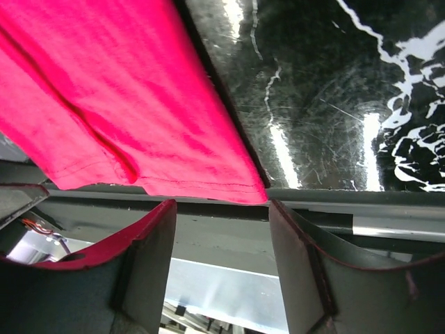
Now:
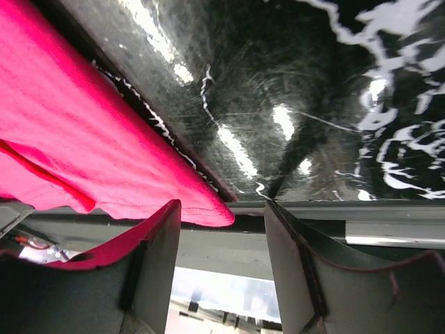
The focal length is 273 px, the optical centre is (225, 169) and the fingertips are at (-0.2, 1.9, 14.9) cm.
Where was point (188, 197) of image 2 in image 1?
[232, 172]
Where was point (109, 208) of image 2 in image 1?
[147, 183]
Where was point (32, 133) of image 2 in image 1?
[105, 100]
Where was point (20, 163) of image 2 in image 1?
[84, 129]
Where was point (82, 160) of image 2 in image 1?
[141, 131]
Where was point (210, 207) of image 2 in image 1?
[250, 183]
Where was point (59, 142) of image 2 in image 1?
[126, 112]
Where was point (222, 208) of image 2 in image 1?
[260, 185]
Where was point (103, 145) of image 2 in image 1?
[168, 115]
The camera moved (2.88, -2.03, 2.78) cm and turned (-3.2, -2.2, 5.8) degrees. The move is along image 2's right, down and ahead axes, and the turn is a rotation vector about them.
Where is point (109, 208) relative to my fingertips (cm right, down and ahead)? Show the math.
Match in image 1: (147, 183)
Lens distortion: small
Without the rotation = (147, 183) rotated by (3.2, 2.2, -5.8) degrees = (159, 175)
Shift in x = 159 − 109 = 50 px
Pixels from centre = 159 − 225 = -66 px
Depth = (focal length × move right − pixels from centre × move ahead) ÷ shift = (273 × 2.88 − (-66) × 2.78) ÷ 50 = (786.24 − (-183.48)) ÷ 50 = 969.72 ÷ 50 = 19.4 cm
Right of the camera = (x − centre x) × depth ÷ focal length = (109 − 225) × 19.4 ÷ 273 = -8.2 cm
Down from the camera = (y − centre y) × depth ÷ focal length = (208 − 169) × 19.4 ÷ 273 = 2.8 cm
From the fingertips = (right, down, depth) − fingertips = (-8.2, 2.8, 19.4) − (-0.2, 1.9, 14.9) = (-8.0, 0.9, 4.5) cm
If I closed now, would that point be between the fingertips? no
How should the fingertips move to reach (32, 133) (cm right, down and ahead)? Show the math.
Match in image 1: (105, 100)
Lens distortion: small
Without the rotation = (105, 100) rotated by (3.2, 2.2, -5.8) degrees = (109, 97)
Shift in x = 109 − 32 = 77 px
Pixels from centre = 109 − 225 = -116 px
Depth = (focal length × move right − pixels from centre × move ahead) ÷ shift = (273 × 2.88 − (-116) × 2.78) ÷ 77 = (786.24 − (-322.48)) ÷ 77 = 1108.72 ÷ 77 = 14.4 cm
Right of the camera ≈ -10.3 cm
Down from the camera ≈ -2.0 cm
From the fingertips = (right, down, depth) − fingertips = (-10.3, -2.0, 14.4) − (-0.2, 1.9, 14.9) = (-10.1, -3.9, -0.5) cm
If I closed now, would that point be between the fingertips? no
